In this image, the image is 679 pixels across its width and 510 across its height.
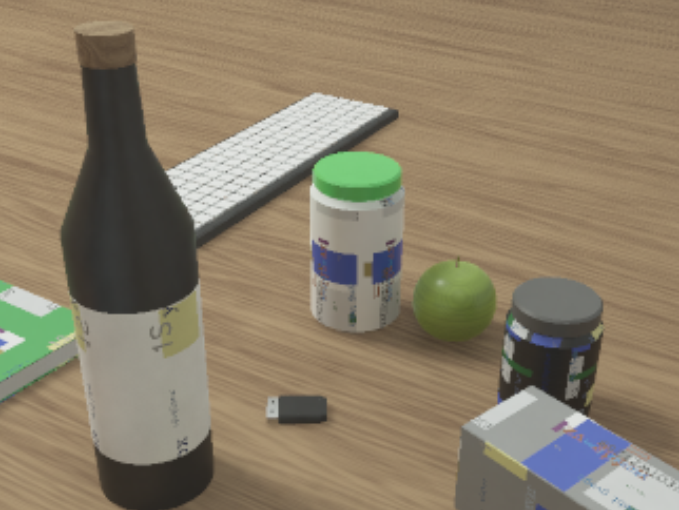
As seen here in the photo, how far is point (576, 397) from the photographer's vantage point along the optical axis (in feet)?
2.200

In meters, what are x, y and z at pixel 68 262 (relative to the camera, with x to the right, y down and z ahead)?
(-0.152, 0.004, 0.547)

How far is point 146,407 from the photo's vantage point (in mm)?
578

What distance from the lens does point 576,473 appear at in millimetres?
547

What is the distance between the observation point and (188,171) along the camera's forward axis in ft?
3.493

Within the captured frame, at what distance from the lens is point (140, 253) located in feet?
1.744

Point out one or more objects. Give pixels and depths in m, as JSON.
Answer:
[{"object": "plug", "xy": [296, 409], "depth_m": 0.698}, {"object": "bottle", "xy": [136, 293], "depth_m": 0.541}, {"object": "jar", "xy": [553, 342], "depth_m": 0.649}]

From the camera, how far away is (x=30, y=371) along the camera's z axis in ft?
2.425

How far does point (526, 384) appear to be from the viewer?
670mm

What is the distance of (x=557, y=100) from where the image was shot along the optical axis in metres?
1.344

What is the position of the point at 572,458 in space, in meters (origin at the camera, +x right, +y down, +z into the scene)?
(0.139, 0.121, 0.558)
